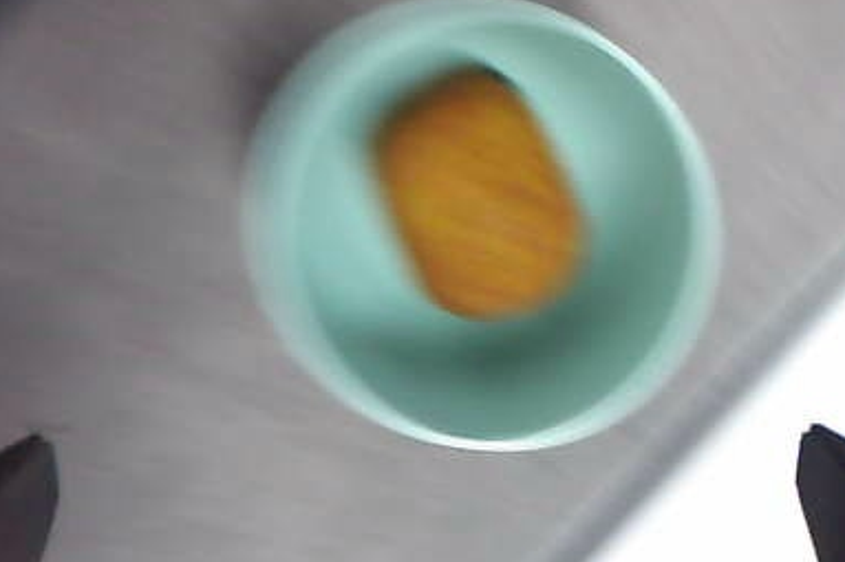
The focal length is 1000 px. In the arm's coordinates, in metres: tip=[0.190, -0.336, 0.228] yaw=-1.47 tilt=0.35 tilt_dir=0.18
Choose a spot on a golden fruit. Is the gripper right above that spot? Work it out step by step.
Golden fruit: pixel (479, 195)
Going straight down, the gripper lands at: (453, 311)
Error right in the picture ≈ 0.007 m
Error up in the picture ≈ 0.033 m
Picture right, in the arm's axes = (cos(yaw), sin(yaw)) = (cos(-1.47), sin(-1.47)) = (0.101, -0.995)
Picture up, in the arm's axes = (-sin(yaw), cos(yaw)) = (0.995, 0.101)
Move = error right · picture right + error up · picture up = 0.007 · (0.101, -0.995) + 0.033 · (0.995, 0.101) = (0.034, -0.004) m
New position = tip + move = (0.190, -0.336) + (0.034, -0.004) = (0.224, -0.340) m
Length of the move = √(0.034² + (-0.004)²) = 0.034 m
Lined up (within 0.02 m)? 0.034 ≥ 0.02, so no
